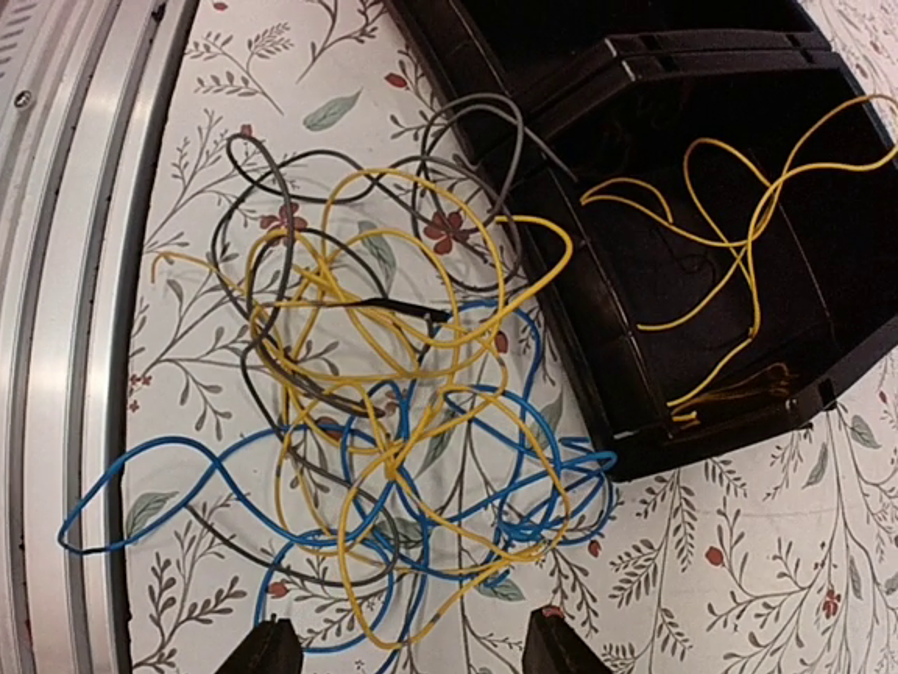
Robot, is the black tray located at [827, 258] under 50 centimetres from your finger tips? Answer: yes
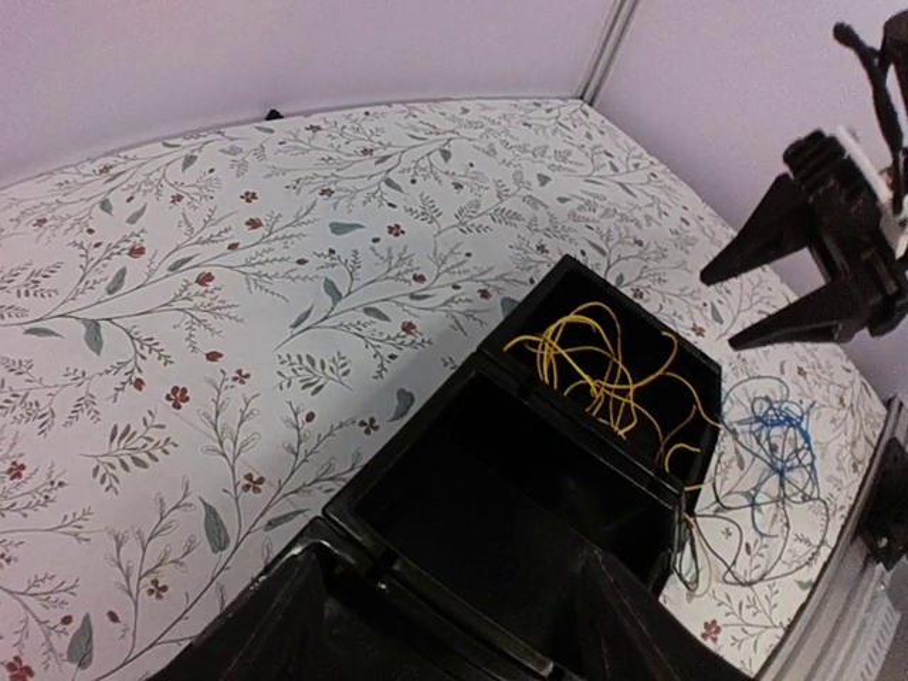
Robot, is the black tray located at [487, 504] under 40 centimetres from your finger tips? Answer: yes
